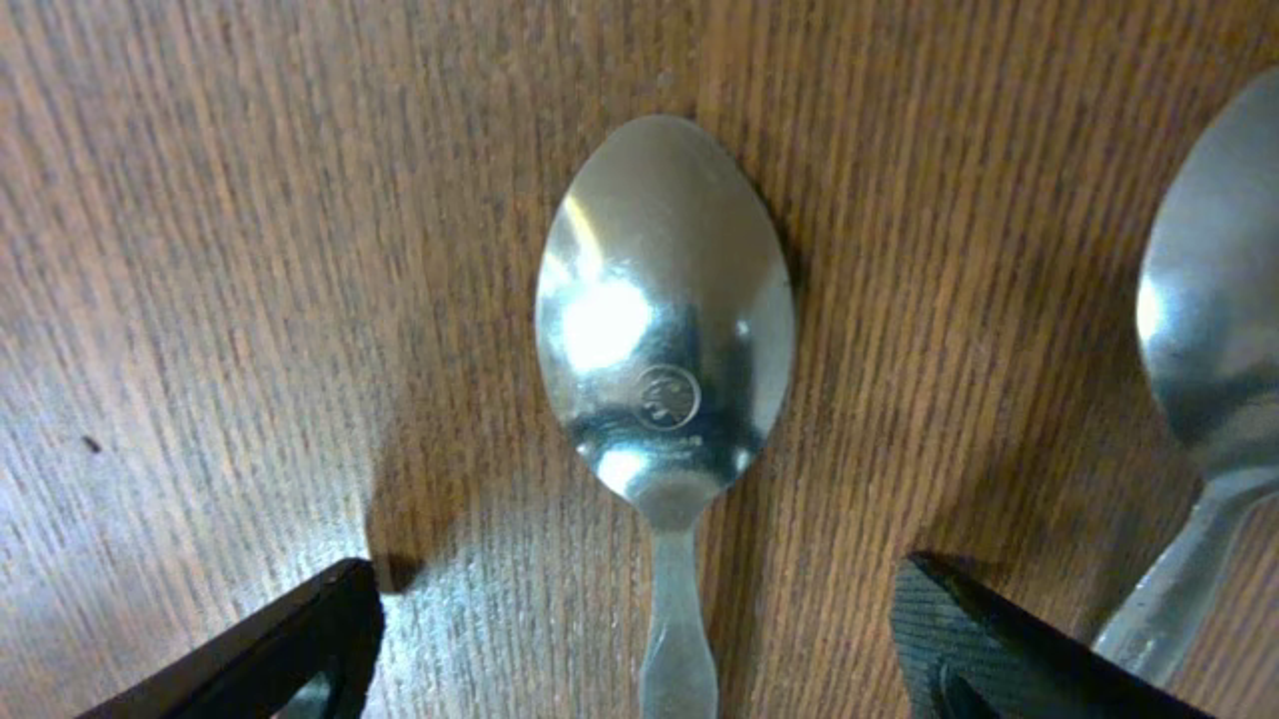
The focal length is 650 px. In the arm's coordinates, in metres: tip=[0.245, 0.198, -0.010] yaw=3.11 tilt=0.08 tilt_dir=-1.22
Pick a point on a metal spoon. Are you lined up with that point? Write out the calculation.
Metal spoon: at (664, 282)
Spot straight below the gripper: (636, 574)
Gap right in the picture ~ 0.003 m
Gap up in the picture ~ 0.049 m
Picture right, in the arm's axes = (cos(yaw), sin(yaw)) = (cos(3.11), sin(3.11)) = (-1.000, 0.032)
Picture up, in the arm's axes = (-sin(yaw), cos(yaw)) = (-0.032, -1.000)
Move = gap right * picture right + gap up * picture up = 0.003 * (-1.000, 0.032) + 0.049 * (-0.032, -1.000) = (-0.005, -0.049) m
Goal = tip + move = (0.245, 0.198) + (-0.005, -0.049) = (0.240, 0.149) m
Distance to move = sqrt((-0.005)**2 + (-0.049)**2) = 0.049 m
Lined up (within 0.02 m)? 0.049 >= 0.02, so no
